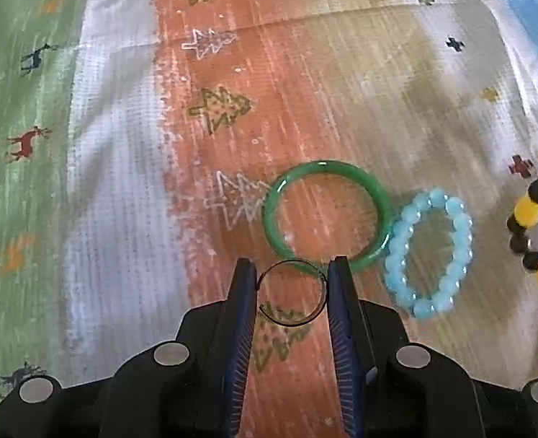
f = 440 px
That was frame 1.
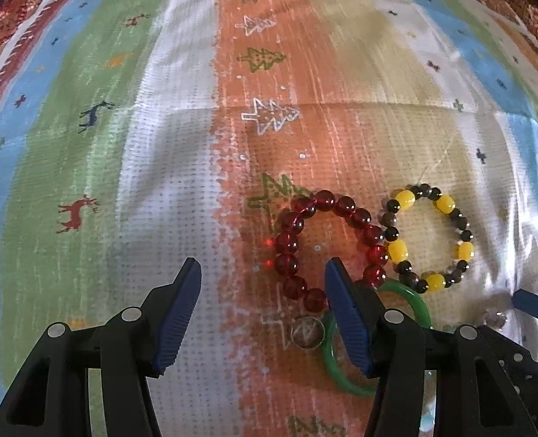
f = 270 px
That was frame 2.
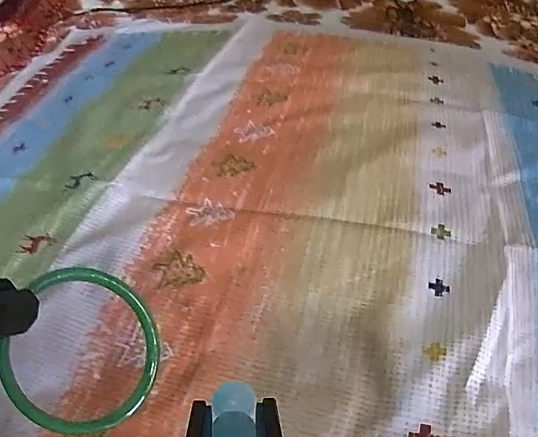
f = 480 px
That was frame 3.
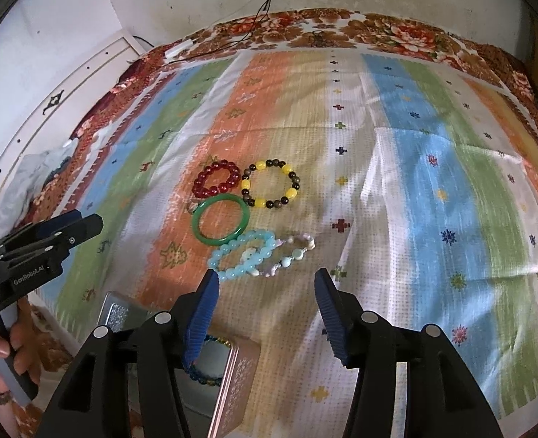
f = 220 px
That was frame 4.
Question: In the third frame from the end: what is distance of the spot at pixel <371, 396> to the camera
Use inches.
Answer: 5 inches or so.

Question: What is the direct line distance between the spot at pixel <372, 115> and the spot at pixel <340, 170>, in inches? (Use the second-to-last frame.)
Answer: roughly 4 inches

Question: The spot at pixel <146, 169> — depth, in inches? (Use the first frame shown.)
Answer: That's 10 inches.

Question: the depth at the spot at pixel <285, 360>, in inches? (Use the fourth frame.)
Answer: About 7 inches from the camera.

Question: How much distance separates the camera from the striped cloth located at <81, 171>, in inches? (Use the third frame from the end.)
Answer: Roughly 6 inches from the viewpoint.

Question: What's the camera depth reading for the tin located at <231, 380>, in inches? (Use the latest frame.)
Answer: Maybe 5 inches.

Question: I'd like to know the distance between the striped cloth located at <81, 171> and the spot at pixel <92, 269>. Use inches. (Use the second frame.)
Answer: Approximately 3 inches.

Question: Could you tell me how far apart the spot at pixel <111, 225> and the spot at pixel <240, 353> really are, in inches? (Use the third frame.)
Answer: ~7 inches

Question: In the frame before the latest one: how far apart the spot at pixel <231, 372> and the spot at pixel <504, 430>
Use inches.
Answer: 7 inches

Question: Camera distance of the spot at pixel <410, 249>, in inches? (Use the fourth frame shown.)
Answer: It's roughly 8 inches from the lens.

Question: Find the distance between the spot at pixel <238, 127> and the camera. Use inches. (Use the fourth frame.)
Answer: The camera is 14 inches from the spot at pixel <238, 127>.

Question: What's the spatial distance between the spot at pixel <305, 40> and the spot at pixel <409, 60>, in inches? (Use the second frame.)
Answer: Roughly 4 inches in a straight line.

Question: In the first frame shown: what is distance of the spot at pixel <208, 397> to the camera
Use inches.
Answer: 3 inches, roughly.

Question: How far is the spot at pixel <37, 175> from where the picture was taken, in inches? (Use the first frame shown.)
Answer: It's 10 inches away.

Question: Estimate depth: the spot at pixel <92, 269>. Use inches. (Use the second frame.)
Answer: Roughly 5 inches from the viewpoint.

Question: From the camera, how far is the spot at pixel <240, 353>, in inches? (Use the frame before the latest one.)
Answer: 12 inches.

